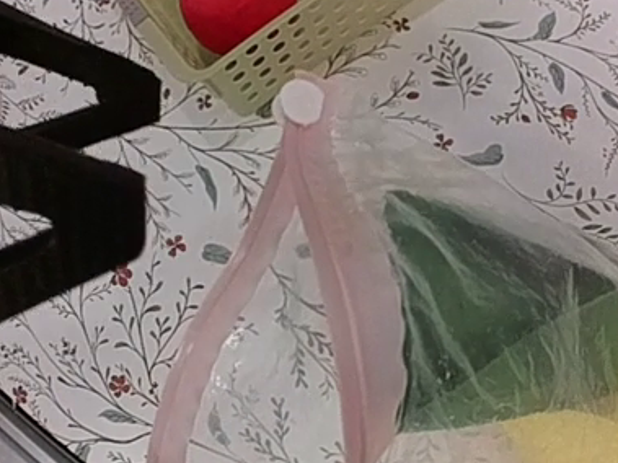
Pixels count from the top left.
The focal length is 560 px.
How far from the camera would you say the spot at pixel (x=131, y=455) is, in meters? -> 0.345 m from the camera.
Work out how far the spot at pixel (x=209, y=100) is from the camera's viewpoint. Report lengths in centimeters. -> I'd estimate 38.4 cm.
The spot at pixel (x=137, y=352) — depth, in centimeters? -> Looks like 35.8 cm.
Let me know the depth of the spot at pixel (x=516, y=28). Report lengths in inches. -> About 13.7 in.
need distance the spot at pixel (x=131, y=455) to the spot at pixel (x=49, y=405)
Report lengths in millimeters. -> approx 76 mm
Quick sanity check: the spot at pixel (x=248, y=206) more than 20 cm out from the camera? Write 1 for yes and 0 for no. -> 1
